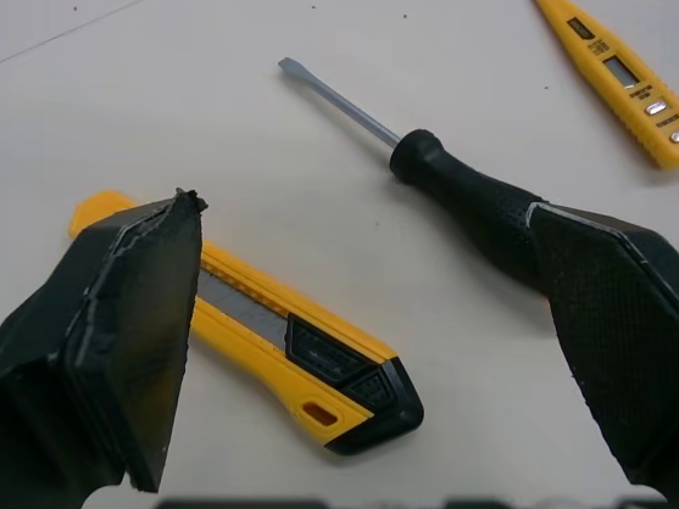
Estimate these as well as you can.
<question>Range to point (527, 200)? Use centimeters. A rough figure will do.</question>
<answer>17 cm.</answer>
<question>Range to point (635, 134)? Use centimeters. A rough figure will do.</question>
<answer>20 cm.</answer>
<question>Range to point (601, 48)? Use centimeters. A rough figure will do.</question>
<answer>22 cm.</answer>
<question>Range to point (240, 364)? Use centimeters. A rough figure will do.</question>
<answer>16 cm.</answer>
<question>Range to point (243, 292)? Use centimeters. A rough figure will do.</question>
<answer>17 cm.</answer>
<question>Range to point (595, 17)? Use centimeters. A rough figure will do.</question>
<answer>24 cm.</answer>
